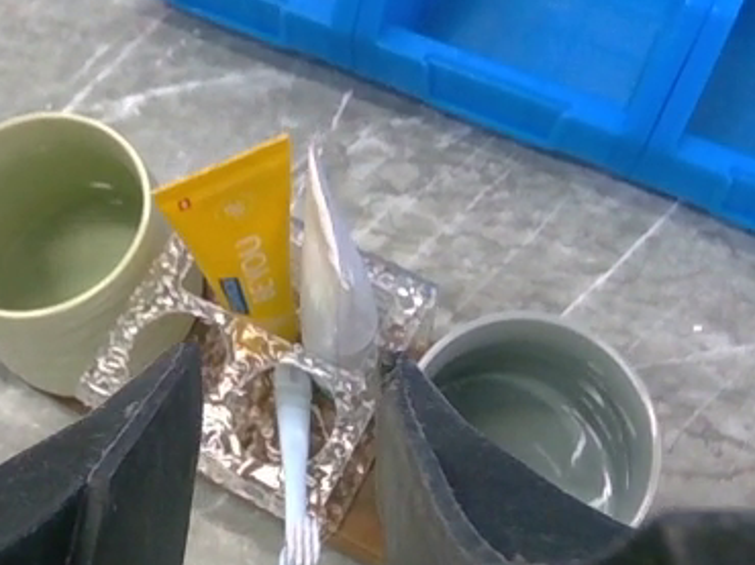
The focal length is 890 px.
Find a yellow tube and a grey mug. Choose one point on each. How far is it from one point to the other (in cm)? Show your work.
Yellow tube: at (241, 245), depth: about 30.7 cm
Grey mug: at (541, 417), depth: about 37.7 cm
Offset across the image: about 14.1 cm
Depth offset = 37.7 - 30.7 = 7.0 cm
Straight-line distance = sqrt(offset across the image^2 + depth offset^2) = sqrt(14.1^2 + 7.0^2) = 15.7 cm
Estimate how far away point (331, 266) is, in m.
0.26
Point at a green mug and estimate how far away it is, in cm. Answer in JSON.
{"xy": [33, 237], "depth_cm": 41.8}
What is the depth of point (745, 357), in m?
0.42
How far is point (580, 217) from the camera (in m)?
0.46
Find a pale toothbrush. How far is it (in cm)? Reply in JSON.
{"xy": [292, 466], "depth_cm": 28.9}
